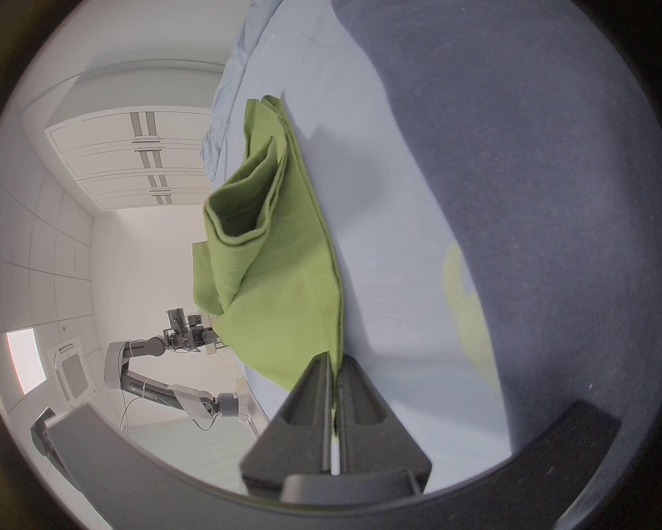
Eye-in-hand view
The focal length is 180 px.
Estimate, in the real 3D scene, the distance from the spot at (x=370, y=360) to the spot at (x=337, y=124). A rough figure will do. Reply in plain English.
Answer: About 4 inches, straight-line.
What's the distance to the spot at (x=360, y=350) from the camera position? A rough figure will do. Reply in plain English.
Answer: Estimated at 3 inches.
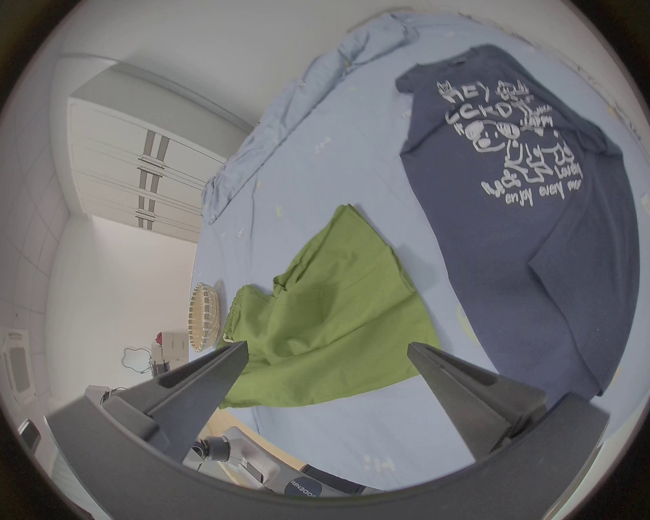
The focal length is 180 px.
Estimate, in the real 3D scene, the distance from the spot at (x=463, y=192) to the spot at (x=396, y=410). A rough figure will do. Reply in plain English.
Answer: About 11 inches, straight-line.
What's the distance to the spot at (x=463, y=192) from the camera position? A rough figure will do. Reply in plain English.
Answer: Estimated at 7 inches.
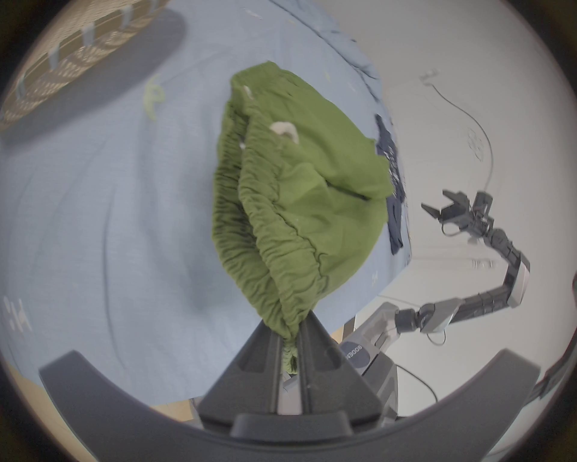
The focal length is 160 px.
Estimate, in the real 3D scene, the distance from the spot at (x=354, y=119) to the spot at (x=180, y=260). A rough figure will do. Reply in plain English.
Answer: About 20 inches, straight-line.
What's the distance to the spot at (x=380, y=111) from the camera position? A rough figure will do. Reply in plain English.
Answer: Estimated at 27 inches.
